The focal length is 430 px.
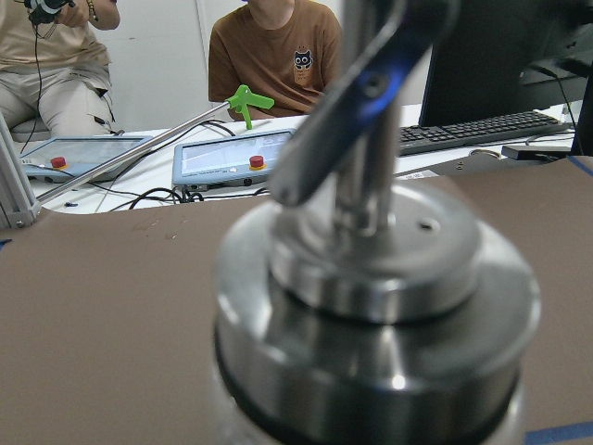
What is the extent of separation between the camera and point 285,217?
0.141 meters

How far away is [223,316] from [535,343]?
0.320 m

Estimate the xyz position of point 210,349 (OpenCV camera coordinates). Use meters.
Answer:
(-0.075, 0.111, 0.371)

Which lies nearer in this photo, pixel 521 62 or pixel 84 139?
pixel 521 62

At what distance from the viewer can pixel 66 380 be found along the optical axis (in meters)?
0.351

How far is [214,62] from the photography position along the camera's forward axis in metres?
1.525

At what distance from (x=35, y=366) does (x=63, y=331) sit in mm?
42

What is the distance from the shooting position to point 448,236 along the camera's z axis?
0.444 ft

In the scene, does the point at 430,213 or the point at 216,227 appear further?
the point at 216,227

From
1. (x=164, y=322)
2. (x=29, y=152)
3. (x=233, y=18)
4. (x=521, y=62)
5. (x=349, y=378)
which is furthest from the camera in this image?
(x=233, y=18)

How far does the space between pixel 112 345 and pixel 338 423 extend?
321mm

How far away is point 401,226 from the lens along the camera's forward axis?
13.9cm

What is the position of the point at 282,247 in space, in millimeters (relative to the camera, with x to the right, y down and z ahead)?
(-5, 8, 132)

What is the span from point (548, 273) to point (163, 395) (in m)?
0.379

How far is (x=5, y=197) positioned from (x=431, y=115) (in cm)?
62.1

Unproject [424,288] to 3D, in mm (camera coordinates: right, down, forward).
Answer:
(36, 19, 120)

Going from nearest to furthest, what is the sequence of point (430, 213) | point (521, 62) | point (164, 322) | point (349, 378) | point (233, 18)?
1. point (349, 378)
2. point (430, 213)
3. point (164, 322)
4. point (521, 62)
5. point (233, 18)

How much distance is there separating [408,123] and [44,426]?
3.276ft

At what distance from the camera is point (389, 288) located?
0.118 metres

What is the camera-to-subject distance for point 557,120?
1.037 meters

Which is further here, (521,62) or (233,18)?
(233,18)

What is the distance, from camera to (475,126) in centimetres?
102.2

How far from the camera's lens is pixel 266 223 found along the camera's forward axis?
158 millimetres
